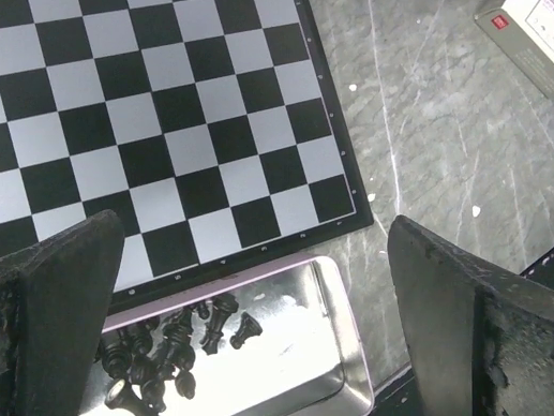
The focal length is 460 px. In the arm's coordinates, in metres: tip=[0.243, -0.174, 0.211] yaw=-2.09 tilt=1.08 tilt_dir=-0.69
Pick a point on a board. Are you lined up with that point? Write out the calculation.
Board: pixel (126, 93)
Spot straight below the gripper: (185, 229)
Gap right in the picture ≈ -0.045 m
Gap up in the picture ≈ 0.093 m
Picture right, in the arm's axes = (cos(yaw), sin(yaw)) = (cos(-2.09), sin(-2.09)) = (-0.496, -0.868)
Picture up, in the arm's axes = (-sin(yaw), cos(yaw)) = (0.868, -0.496)
Move = gap right × picture right + gap up × picture up = -0.045 × (-0.496, -0.868) + 0.093 × (0.868, -0.496) = (0.103, -0.007) m
Goal = tip + move = (0.243, -0.174) + (0.103, -0.007) = (0.346, -0.181) m
Distance to move = √(0.103² + (-0.007)²) = 0.103 m
Lined up (within 0.02 m)? 0.103 ≥ 0.02, so no
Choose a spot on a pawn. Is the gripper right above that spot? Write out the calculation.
Pawn: pixel (249, 327)
Spot straight below the gripper: (185, 229)
Gap right in the picture ≈ 0.051 m
Gap up in the picture ≈ -0.071 m
Picture right, in the arm's axes = (cos(yaw), sin(yaw)) = (cos(-2.09), sin(-2.09)) = (-0.496, -0.868)
Picture up, in the arm's axes = (-sin(yaw), cos(yaw)) = (0.868, -0.496)
Move = gap right × picture right + gap up × picture up = 0.051 × (-0.496, -0.868) + (-0.071) × (0.868, -0.496) = (-0.087, -0.009) m
Goal = tip + move = (0.243, -0.174) + (-0.087, -0.009) = (0.156, -0.183) m
Distance to move = √((-0.087)² + (-0.009)²) = 0.087 m
Lined up (within 0.02 m)? 0.087 ≥ 0.02, so no
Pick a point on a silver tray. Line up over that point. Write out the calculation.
Silver tray: pixel (294, 375)
Spot straight below the gripper: (185, 229)
Gap right in the picture ≈ 0.088 m
Gap up in the picture ≈ -0.108 m
Picture right, in the arm's axes = (cos(yaw), sin(yaw)) = (cos(-2.09), sin(-2.09)) = (-0.496, -0.868)
Picture up, in the arm's axes = (-sin(yaw), cos(yaw)) = (0.868, -0.496)
Move = gap right × picture right + gap up × picture up = 0.088 × (-0.496, -0.868) + (-0.108) × (0.868, -0.496) = (-0.137, -0.023) m
Goal = tip + move = (0.243, -0.174) + (-0.137, -0.023) = (0.106, -0.197) m
Distance to move = √((-0.137)² + (-0.023)²) = 0.139 m
Already lined up (within 0.02 m)? 0.139 ≥ 0.02, so no
